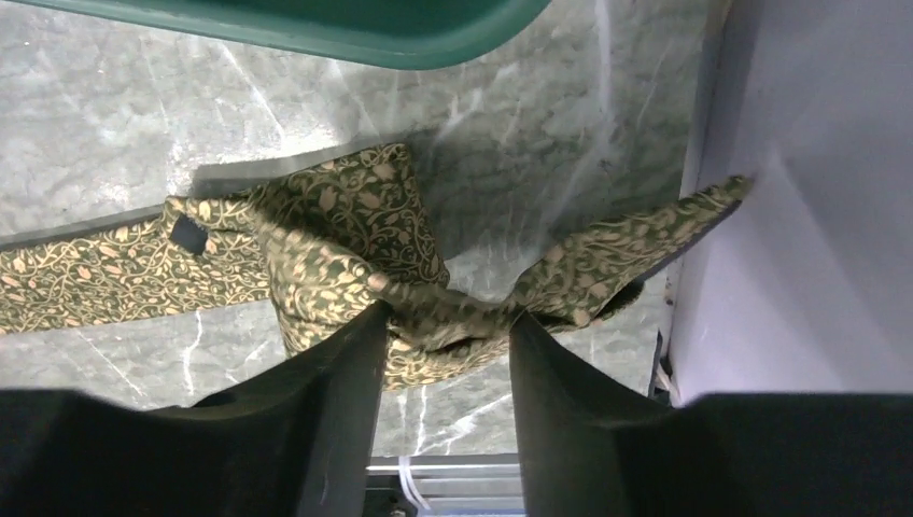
| end effector tip to the dark green compartment tray at (407, 35) distance | 9.1 cm |
